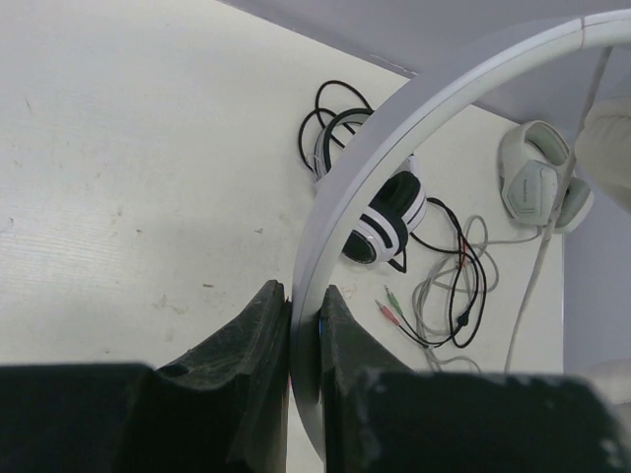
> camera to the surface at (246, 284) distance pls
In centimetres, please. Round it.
Somewhere near 52 cm.
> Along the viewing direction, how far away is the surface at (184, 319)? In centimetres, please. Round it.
It's 48 cm away.
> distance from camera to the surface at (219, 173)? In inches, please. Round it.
Close to 20 in.
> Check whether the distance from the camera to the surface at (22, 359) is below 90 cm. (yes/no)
Yes.
